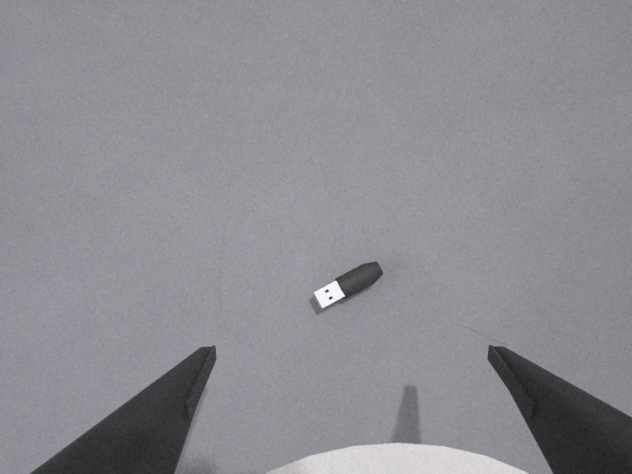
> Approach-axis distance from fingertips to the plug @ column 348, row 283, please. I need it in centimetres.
Estimated 5.6 centimetres.
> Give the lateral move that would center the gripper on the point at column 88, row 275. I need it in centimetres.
Probably 11.9 centimetres left.
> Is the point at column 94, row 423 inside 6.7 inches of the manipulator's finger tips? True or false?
true
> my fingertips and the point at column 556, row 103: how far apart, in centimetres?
Close to 19.3 centimetres.
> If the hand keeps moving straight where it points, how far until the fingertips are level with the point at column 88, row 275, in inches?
Approx. 2.5 inches.
